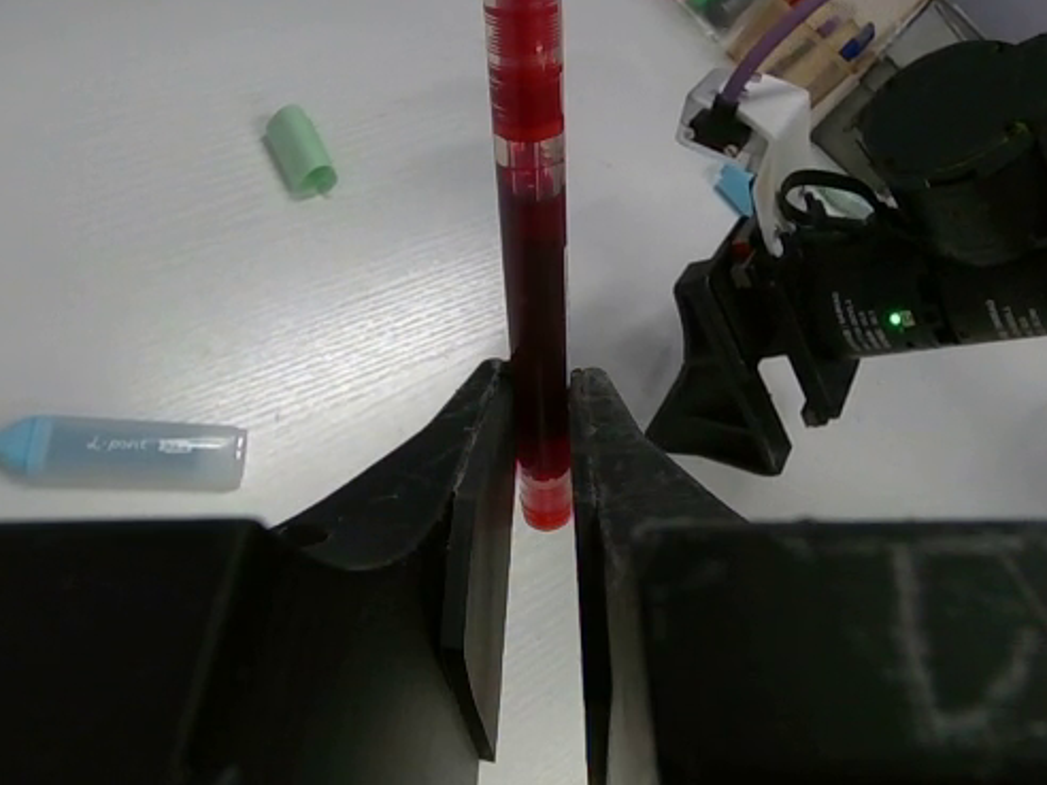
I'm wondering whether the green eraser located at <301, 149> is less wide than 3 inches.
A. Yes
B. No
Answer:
A.
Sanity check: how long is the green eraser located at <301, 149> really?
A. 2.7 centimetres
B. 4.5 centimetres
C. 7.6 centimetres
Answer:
B.
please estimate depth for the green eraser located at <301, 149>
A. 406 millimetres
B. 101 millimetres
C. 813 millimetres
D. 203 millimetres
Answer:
A.
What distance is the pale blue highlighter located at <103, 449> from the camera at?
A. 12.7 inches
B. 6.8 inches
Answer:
A.
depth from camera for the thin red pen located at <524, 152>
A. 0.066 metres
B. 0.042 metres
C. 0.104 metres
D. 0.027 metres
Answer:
C.
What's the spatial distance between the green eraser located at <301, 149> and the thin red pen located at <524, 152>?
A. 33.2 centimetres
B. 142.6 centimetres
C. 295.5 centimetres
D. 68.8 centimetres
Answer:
A.
